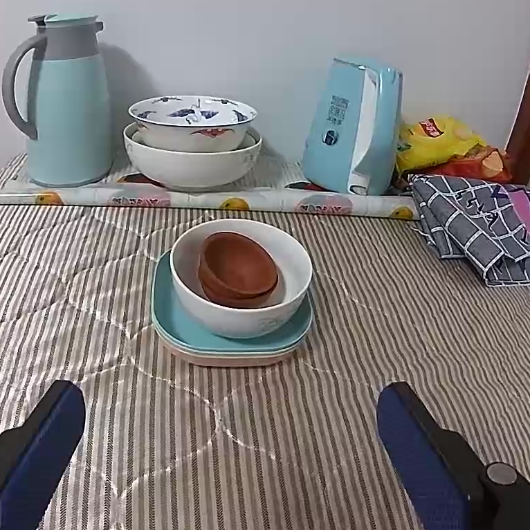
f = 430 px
A person stands in front of the camera, facing it. Which of their hands, right or left, is farther from the blue kettle at (x=66, y=127)?
left
Panning which way, right or left, would bring the blue kettle at (x=66, y=127) through the centre of the view before it exits?
left
